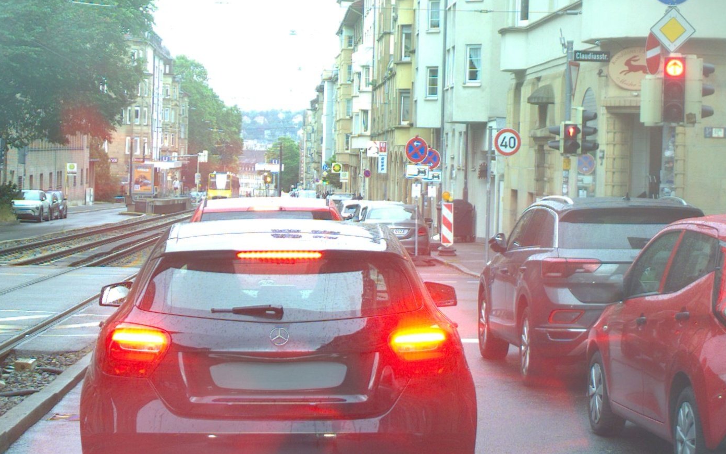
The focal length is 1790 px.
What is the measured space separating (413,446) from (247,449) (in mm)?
710

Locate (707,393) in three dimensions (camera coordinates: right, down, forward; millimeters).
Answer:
(1769, 848, 9234)

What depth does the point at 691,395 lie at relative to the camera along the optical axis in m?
9.74

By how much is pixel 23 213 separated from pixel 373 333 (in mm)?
71384

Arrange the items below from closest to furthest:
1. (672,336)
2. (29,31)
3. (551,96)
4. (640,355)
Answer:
(672,336)
(640,355)
(551,96)
(29,31)

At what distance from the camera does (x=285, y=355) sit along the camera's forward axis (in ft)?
24.7

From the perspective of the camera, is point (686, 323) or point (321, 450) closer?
point (321, 450)

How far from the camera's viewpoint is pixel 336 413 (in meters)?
7.56

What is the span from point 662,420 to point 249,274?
3.47 meters

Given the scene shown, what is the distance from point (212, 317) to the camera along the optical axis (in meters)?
7.55

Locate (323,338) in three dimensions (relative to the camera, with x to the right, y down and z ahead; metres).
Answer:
(-0.16, 0.47, 7.57)

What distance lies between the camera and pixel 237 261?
7.58 metres

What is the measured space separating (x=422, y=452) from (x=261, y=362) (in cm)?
77

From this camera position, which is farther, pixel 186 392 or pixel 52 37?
pixel 52 37

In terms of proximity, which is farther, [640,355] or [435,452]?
[640,355]

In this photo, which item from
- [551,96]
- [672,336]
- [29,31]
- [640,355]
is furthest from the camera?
[29,31]

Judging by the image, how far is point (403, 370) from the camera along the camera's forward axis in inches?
303

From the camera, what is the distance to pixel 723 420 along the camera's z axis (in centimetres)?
903

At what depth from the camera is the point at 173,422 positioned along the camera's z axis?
7.57m

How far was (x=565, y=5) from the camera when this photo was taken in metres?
44.9

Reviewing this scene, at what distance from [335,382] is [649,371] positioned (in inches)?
136

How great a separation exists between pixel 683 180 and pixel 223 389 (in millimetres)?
27806

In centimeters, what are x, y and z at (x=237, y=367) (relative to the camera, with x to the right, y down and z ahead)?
(-53, 59, 756)
